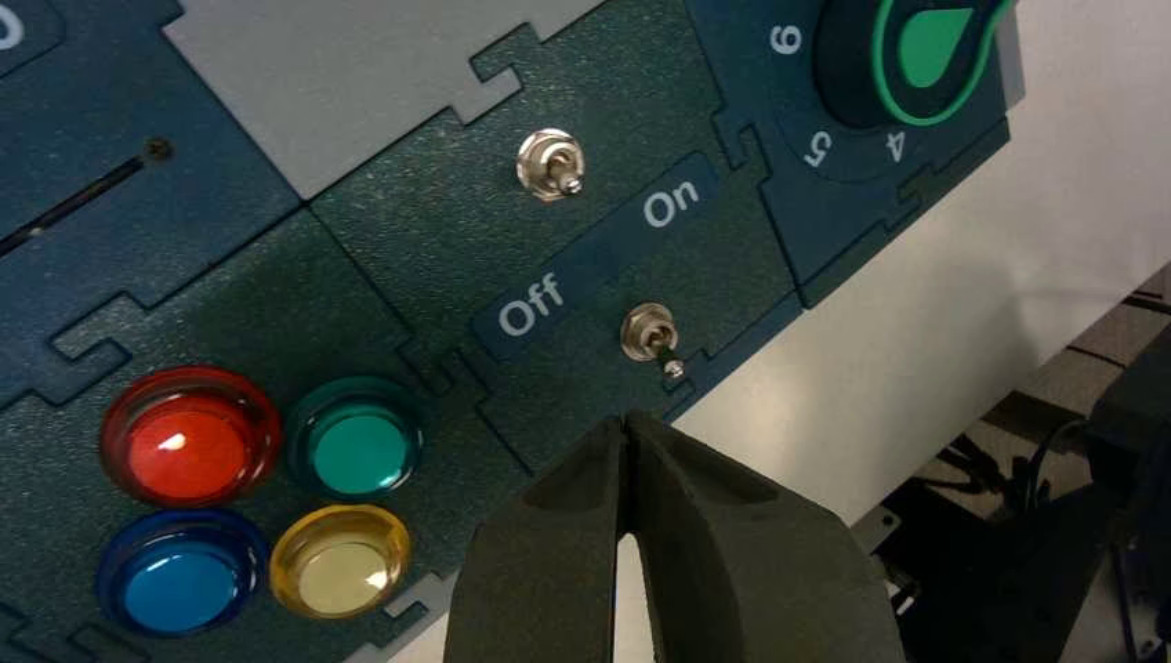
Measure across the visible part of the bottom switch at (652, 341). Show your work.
Physical size ≈ 1.6 cm
Endpoints: (620, 346), (679, 337)
Size in pixels = √((679 - 620)² + (346 - 337)²) = 60 px
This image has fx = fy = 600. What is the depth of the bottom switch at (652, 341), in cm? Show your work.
Depth = focal length · physical size / size in pixels = 600 · 1.6 / 60 = 16.0 cm
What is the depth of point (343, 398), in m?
0.135
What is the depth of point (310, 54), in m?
0.116
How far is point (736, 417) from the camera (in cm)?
31.0
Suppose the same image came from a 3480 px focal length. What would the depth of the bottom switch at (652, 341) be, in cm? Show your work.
Depth = focal length · physical size / size in pixels = 3480 · 1.6 / 60 = 92.8 cm
